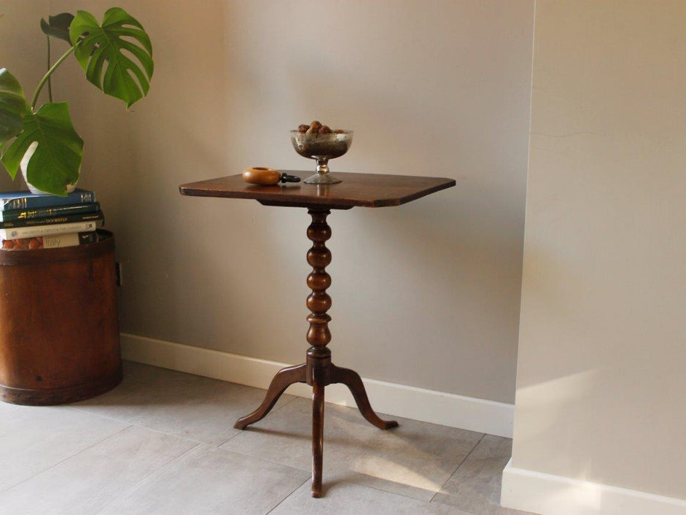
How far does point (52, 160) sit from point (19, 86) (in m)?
0.23

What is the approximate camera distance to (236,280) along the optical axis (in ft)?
8.60

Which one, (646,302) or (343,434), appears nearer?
(646,302)

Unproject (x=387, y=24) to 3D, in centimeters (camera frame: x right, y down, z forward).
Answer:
(13, -70, 217)

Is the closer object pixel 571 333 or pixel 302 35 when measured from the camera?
pixel 571 333

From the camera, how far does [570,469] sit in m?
1.79

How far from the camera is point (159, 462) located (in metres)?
2.08

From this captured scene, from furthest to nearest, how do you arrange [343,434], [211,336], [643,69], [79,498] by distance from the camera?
[211,336], [343,434], [79,498], [643,69]

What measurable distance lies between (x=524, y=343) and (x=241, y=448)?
91 cm

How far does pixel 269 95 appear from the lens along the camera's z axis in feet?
7.93

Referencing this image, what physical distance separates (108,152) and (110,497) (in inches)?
54.7

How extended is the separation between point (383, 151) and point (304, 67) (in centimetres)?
38

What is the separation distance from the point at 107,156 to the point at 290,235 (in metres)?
0.85

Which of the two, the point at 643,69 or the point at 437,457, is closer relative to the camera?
the point at 643,69

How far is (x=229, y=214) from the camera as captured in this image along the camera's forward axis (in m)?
2.58

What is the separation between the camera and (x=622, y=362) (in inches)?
66.4

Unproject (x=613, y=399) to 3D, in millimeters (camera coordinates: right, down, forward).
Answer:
(643, 337, 1709)

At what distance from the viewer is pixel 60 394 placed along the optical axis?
248cm

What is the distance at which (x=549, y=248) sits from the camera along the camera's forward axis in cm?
173

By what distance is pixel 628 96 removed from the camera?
160cm

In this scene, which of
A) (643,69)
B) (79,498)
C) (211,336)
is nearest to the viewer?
(643,69)

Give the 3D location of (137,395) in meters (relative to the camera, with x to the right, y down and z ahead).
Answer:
(-0.72, 0.48, 2.56)

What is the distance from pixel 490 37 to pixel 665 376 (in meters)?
1.03
